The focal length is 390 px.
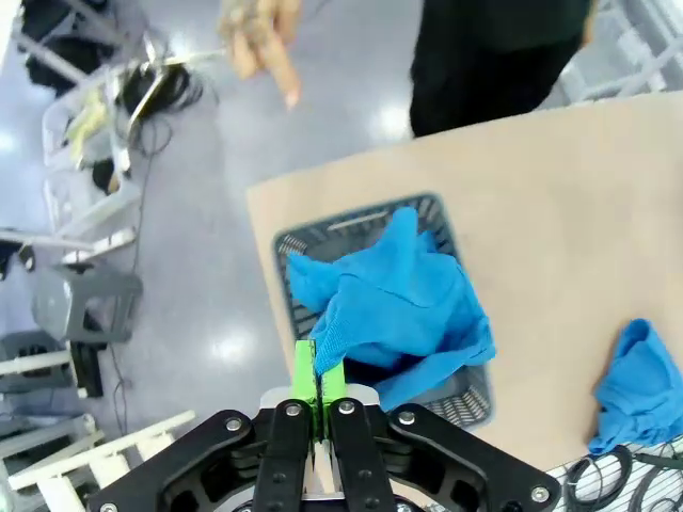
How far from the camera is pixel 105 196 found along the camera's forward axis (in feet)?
5.333

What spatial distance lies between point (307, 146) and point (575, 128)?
1128mm

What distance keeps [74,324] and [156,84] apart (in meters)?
1.112

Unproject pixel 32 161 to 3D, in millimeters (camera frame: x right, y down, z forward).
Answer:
(-1927, -603, 1801)

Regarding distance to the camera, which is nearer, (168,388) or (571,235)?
(571,235)

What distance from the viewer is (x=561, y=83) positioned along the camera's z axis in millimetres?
1359

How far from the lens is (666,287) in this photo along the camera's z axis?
506 mm

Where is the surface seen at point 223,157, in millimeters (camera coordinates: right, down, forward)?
(-504, -431, 1565)

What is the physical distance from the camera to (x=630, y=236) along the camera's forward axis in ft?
1.718

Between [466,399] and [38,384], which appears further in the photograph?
[38,384]

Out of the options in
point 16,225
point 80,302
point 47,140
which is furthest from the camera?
point 16,225

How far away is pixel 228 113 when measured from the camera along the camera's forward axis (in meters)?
1.576

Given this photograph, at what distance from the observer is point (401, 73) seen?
1494 millimetres

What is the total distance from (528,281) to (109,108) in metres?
1.889

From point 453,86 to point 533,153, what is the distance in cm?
32.7

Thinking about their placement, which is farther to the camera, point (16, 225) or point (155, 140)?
point (16, 225)

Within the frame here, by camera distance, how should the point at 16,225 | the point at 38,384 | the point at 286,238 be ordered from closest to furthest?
the point at 286,238 → the point at 38,384 → the point at 16,225

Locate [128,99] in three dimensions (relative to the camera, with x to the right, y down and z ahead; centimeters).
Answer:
(-107.9, -80.3, 163.8)

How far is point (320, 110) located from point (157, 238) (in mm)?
904

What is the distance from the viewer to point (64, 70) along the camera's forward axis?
1.503 metres

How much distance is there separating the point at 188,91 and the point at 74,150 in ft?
2.130

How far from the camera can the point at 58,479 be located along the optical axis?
35.07 inches

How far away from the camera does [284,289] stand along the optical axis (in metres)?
0.480
